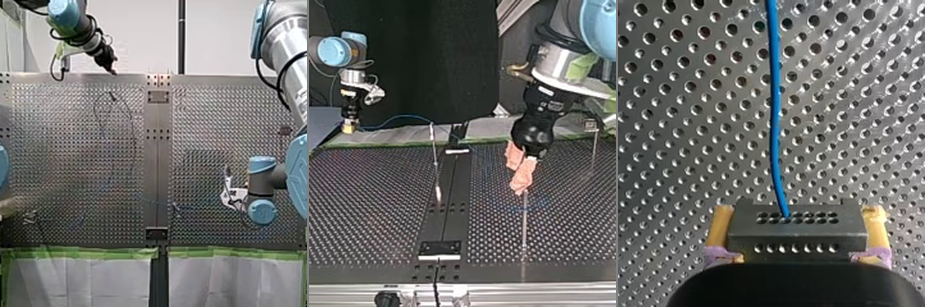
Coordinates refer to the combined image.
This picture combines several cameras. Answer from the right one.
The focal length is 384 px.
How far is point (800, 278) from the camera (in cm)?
7.9
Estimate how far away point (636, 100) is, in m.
0.31
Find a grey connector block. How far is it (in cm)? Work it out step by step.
Position in the image: (796, 234)
Opposite edges: (727, 230), (865, 230)
Size in pixels = 865 - 727 = 138 px
True size ~ 4.1 cm
Distance from the camera = focal length * true size / size in pixels = 384 * 4.1 / 138 = 11.4 cm
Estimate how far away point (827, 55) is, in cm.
29.6
